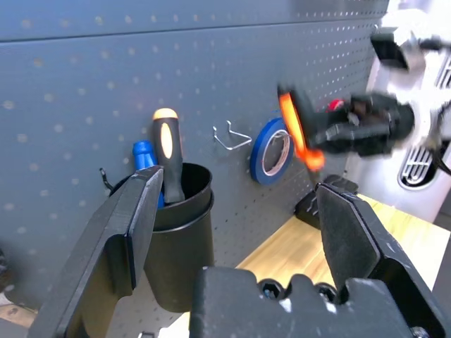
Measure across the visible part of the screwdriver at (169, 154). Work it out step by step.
Physical size ≈ 2.2 cm
Edge pixels: (157, 156), (181, 154)
Size in the image = √((181 - 157)² + (156 - 154)²) = 24 px
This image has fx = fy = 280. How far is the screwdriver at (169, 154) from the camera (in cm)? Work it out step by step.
Depth = focal length × physical size / size in the image = 280 × 2.2 / 24 = 25.7 cm
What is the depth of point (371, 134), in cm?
29.2
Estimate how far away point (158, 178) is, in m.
0.115
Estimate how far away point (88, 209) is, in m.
0.261
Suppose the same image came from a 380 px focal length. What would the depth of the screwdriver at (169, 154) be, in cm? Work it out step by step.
Depth = focal length × physical size / size in the image = 380 × 2.2 / 24 = 34.8 cm
